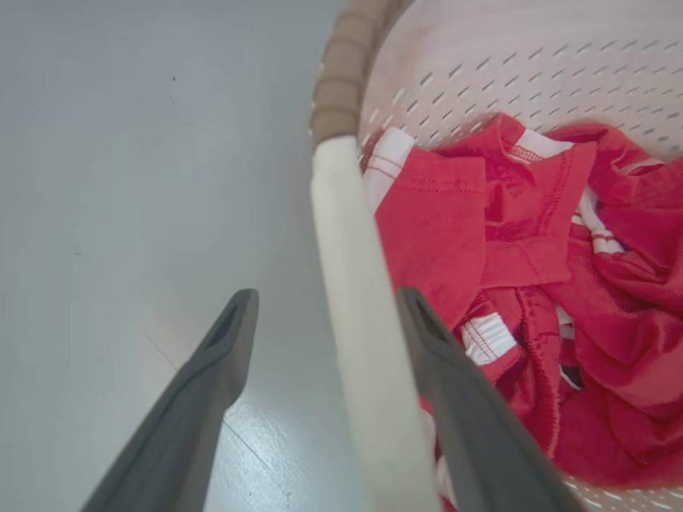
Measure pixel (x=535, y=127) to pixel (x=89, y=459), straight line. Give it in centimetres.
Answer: 28.7 centimetres
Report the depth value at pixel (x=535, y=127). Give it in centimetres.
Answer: 19.4 centimetres
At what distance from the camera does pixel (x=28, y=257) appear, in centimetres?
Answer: 16.0 centimetres
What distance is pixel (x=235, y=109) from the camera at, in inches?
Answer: 7.7 inches
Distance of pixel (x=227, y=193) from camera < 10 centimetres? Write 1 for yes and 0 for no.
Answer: 0
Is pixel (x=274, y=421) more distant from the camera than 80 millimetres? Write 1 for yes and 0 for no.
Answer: 1
